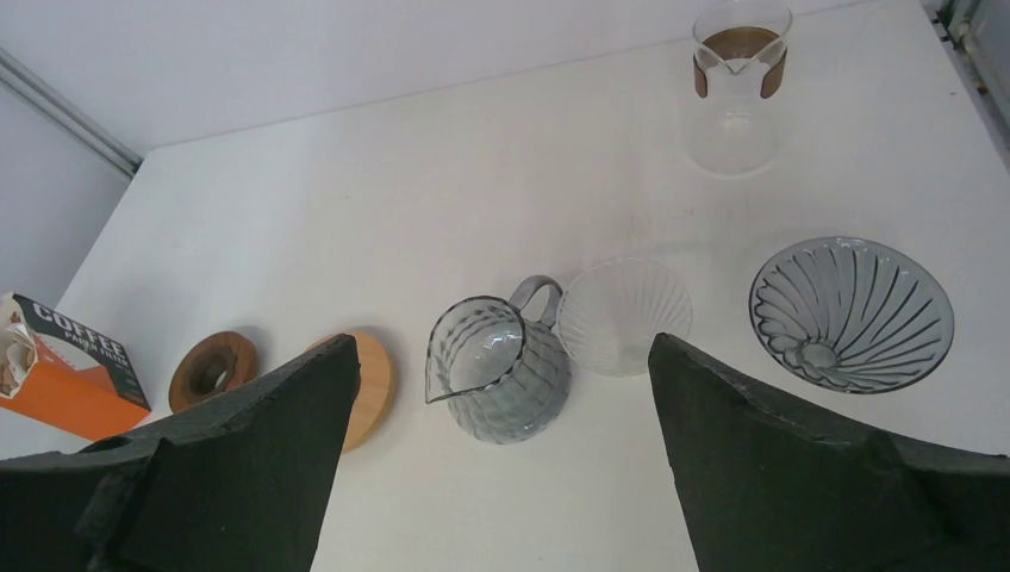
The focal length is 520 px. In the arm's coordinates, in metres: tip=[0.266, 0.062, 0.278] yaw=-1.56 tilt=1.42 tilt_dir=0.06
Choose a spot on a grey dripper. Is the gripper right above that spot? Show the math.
Grey dripper: pixel (852, 312)
Going straight down, the gripper lands at: (620, 488)
Gap right in the image ≈ 0.175 m
Gap up in the image ≈ 0.101 m
Image right, in the arm's axes = (cos(yaw), sin(yaw)) = (cos(-1.56), sin(-1.56)) = (0.011, -1.000)
Image up, in the arm's axes = (-sin(yaw), cos(yaw)) = (1.000, 0.011)
Move = gap right × image right + gap up × image up = 0.175 × (0.011, -1.000) + 0.101 × (1.000, 0.011) = (0.103, -0.174) m
Target = tip + move = (0.266, 0.062) + (0.103, -0.174) = (0.369, -0.112) m
Distance to move = √(0.103² + (-0.174)²) = 0.202 m
Lined up (within 0.02 m)? 0.202 ≥ 0.02, so no
